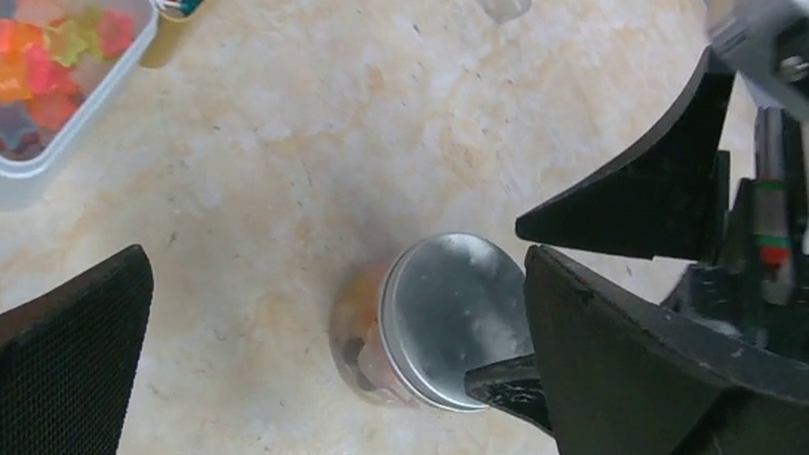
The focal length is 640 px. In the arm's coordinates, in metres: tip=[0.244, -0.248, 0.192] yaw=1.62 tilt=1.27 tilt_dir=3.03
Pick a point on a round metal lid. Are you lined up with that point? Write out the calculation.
Round metal lid: at (451, 301)
Spot straight below the gripper: (156, 342)
Offset right in the picture ~ 0.118 m
Offset up in the picture ~ 0.019 m
Picture right, in the arm's axes = (cos(yaw), sin(yaw)) = (cos(1.62), sin(1.62)) = (-0.049, 0.999)
Picture up, in the arm's axes = (-sin(yaw), cos(yaw)) = (-0.999, -0.049)
Move = offset right * picture right + offset up * picture up = 0.118 * (-0.049, 0.999) + 0.019 * (-0.999, -0.049) = (-0.025, 0.117) m
New position = tip + move = (0.244, -0.248) + (-0.025, 0.117) = (0.219, -0.131) m
Distance to move = sqrt((-0.025)**2 + 0.117**2) = 0.120 m
Lined up (within 0.02 m)? 0.120 >= 0.02, so no
